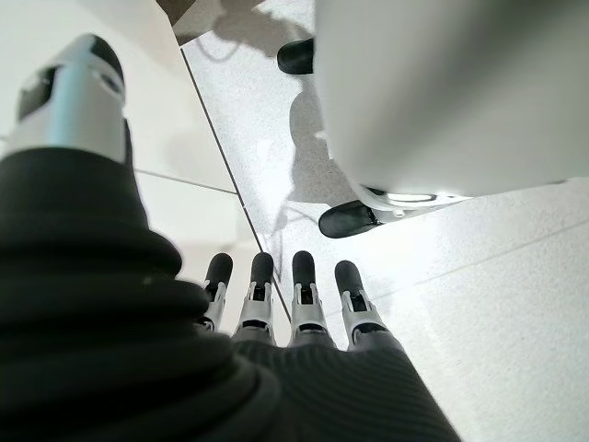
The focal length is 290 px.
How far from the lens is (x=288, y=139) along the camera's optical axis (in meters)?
0.61

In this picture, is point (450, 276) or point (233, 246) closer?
point (233, 246)

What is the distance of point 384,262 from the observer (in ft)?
1.85

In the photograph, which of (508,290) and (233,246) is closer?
(233,246)

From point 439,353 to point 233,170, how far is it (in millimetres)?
522

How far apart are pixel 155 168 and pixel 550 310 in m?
0.69

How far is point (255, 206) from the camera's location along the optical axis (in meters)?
0.60

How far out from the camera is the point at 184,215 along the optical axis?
0.32m

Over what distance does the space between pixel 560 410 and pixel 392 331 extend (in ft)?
0.97

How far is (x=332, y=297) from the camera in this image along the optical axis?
0.57 metres

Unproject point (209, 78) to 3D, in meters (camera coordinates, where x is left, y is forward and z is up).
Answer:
(0.143, 0.637, 0.276)

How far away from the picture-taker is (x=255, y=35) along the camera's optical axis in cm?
63.4

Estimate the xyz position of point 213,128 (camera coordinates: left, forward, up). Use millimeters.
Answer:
(129, 602, 160)

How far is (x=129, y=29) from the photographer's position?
381 mm

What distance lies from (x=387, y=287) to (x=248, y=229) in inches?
11.51

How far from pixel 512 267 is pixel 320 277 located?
342 mm

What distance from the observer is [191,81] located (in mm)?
542

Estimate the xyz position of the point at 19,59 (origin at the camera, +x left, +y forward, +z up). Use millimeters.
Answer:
(171, 199, 98)

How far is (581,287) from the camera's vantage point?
52.0 centimetres

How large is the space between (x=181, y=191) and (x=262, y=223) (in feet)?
0.91

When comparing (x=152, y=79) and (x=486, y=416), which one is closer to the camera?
(x=152, y=79)
